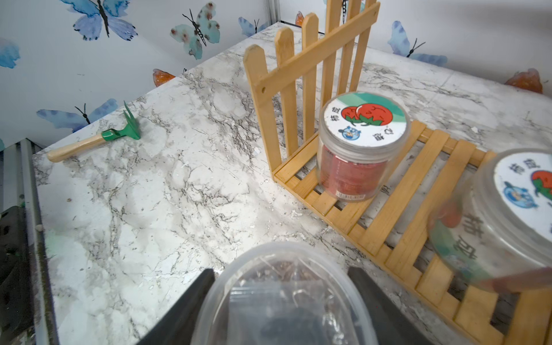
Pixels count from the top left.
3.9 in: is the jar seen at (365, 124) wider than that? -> no
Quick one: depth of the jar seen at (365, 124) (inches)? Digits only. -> 7.2
